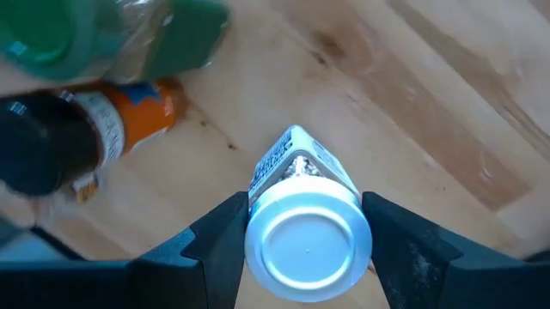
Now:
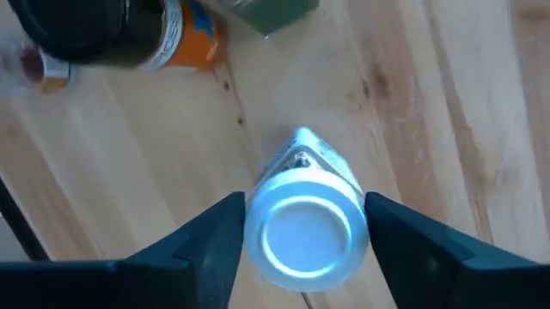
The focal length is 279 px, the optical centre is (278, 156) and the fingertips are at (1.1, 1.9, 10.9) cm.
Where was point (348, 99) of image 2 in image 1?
[310, 78]
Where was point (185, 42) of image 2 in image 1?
[130, 121]
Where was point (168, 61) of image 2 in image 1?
[124, 145]
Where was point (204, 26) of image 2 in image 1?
[146, 94]
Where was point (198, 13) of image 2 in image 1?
[134, 88]
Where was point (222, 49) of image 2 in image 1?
[180, 97]
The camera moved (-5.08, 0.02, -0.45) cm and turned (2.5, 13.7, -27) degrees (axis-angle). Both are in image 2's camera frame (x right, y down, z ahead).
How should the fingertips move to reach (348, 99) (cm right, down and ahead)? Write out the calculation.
Match in image 1: (310, 78)
Lens distortion: small
With the camera's turn undone = (310, 78) rotated by (-2.5, -13.7, 27) degrees = (274, 99)
Parallax in x = 274 − 348 = -74 px
Pixels from centre = 274 − 278 = -4 px
Depth = (focal length × move right − pixels from centre × move ahead) / parallax = (279 × (-5.08) − (-4) × (-0.45)) / (-74) = (-1417.32 − 1.8) / (-74) = -1419.12 / (-74) = 19.2 cm
Right of the camera = (x − centre x) × depth / focal length = (348 − 278) × 19.2 / 279 = 4.8 cm
Down from the camera = (y − centre y) × depth / focal length = (99 − 156) × 19.2 / 279 = -3.9 cm
Offset = (right, down, depth) − fingertips = (4.8, -3.9, 19.2) − (1.1, 1.9, 10.9) = (3.7, -5.8, 8.3) cm
Between the fingers? no
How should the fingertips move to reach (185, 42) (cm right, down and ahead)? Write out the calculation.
Match in image 1: (130, 121)
Lens distortion: small
With the camera's turn undone = (130, 121) rotated by (-2.5, -13.7, 27) degrees = (72, 38)
Parallax in x = 72 − 185 = -113 px
Pixels from centre = 72 − 278 = -206 px
Depth = (focal length × move right − pixels from centre × move ahead) / parallax = (279 × (-5.08) − (-206) × (-0.45)) / (-113) = (-1417.32 − 92.7) / (-113) = -1510.02 / (-113) = 13.4 cm
Right of the camera = (x − centre x) × depth / focal length = (185 − 278) × 13.4 / 279 = -4.5 cm
Down from the camera = (y − centre y) × depth / focal length = (42 − 156) × 13.4 / 279 = -5.5 cm
Offset = (right, down, depth) − fingertips = (-4.5, -5.5, 13.4) − (1.1, 1.9, 10.9) = (-5.6, -7.4, 2.5) cm
Between the fingers? no
